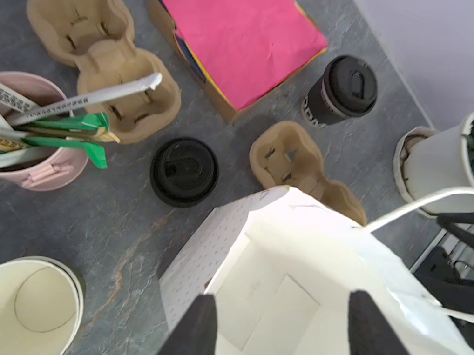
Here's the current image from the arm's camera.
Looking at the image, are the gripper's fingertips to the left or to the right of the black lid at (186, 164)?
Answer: right
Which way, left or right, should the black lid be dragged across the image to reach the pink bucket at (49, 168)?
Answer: left
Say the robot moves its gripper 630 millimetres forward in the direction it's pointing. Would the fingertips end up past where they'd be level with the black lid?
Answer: Yes
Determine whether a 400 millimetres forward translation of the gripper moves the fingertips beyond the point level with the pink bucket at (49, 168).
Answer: Yes
